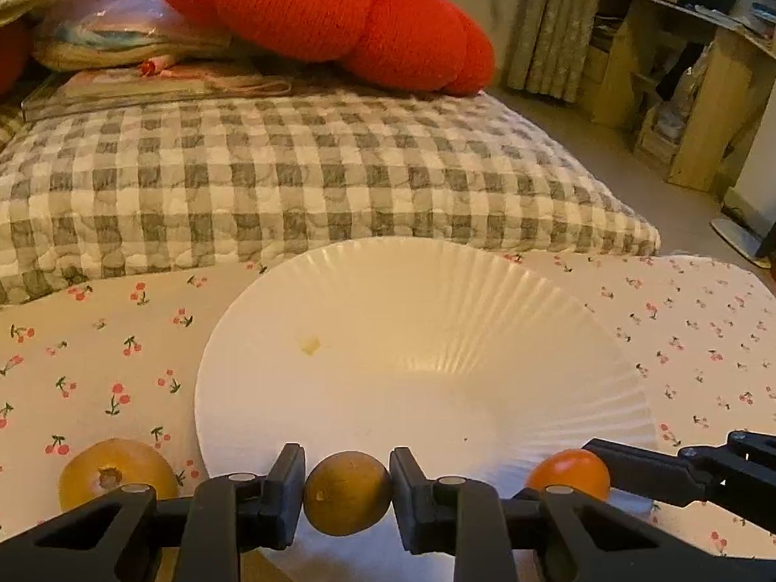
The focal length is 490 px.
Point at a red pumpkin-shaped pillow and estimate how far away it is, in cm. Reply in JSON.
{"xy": [320, 8], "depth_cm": 32.4}
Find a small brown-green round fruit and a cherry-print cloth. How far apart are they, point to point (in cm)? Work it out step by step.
Small brown-green round fruit: pixel (348, 492), depth ≈ 12.6 cm
Cherry-print cloth: pixel (31, 369), depth ≈ 23.9 cm
Offset across the image ≈ 18.3 cm
Depth offset = 23.9 - 12.6 = 11.3 cm
Distance = sqrt(offset across the image^2 + depth offset^2) = sqrt(18.3^2 + 11.3^2) = 21.5 cm
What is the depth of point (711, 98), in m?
1.268
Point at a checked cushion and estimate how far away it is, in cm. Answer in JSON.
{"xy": [261, 179], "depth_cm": 30.5}
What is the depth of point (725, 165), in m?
1.488
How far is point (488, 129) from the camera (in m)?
0.379
